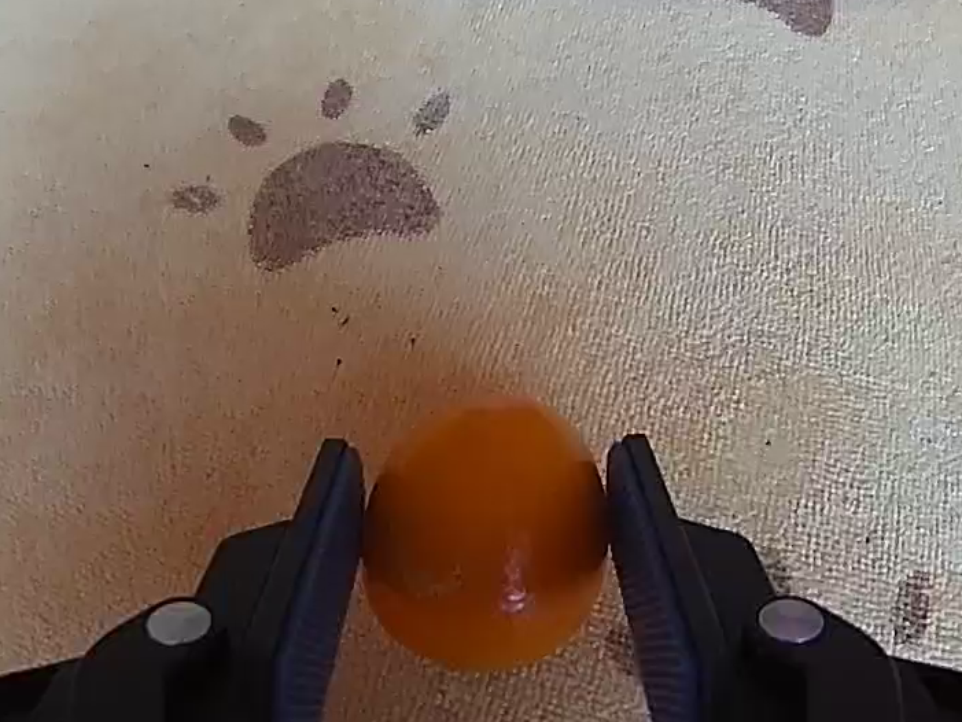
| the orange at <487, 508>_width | 3 cm |
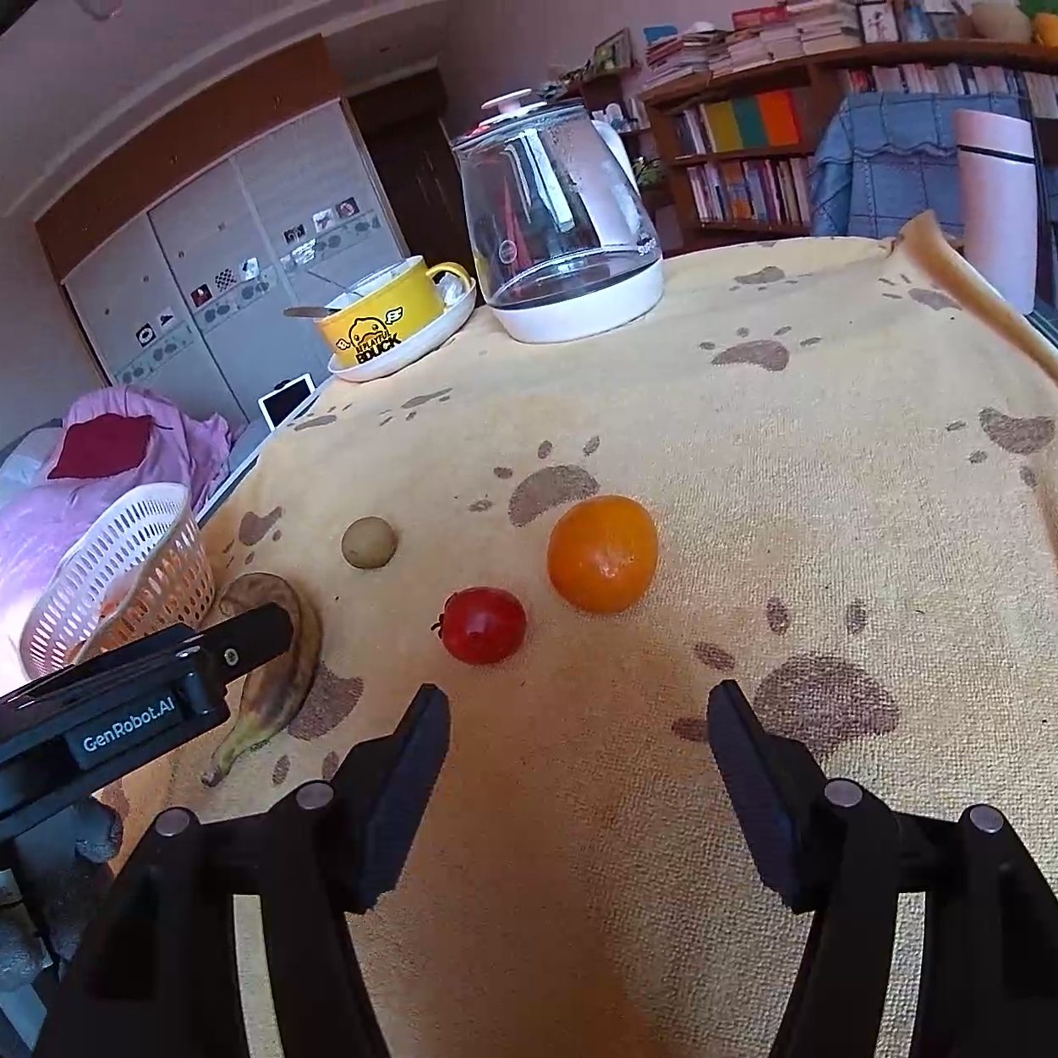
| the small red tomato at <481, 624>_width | 3 cm |
